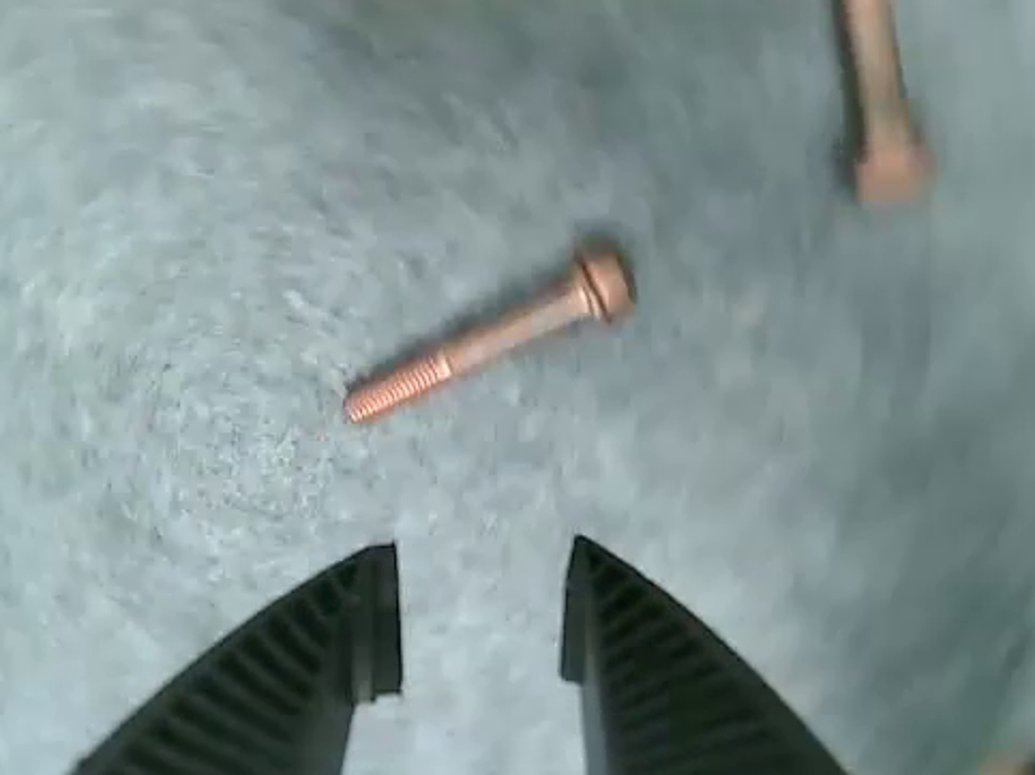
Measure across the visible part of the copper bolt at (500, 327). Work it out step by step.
Physical span ≈ 7.2 cm
Opposite edges: (353, 388), (627, 275)
Apparent span = √((627 − 353)² + (388 − 275)²) = 296 px
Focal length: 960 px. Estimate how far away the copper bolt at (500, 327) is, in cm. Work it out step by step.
Distance from the camera = focal length × physical span ÷ apparent span = 960 × 7.2 ÷ 296 = 23.4 cm
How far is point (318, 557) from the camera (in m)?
0.253
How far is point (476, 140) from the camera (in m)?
0.222
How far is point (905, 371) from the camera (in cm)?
22.1
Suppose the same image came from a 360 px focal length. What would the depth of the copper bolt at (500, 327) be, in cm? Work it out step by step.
Distance from the camera = focal length × physical span ÷ apparent span = 360 × 7.2 ÷ 296 = 8.8 cm
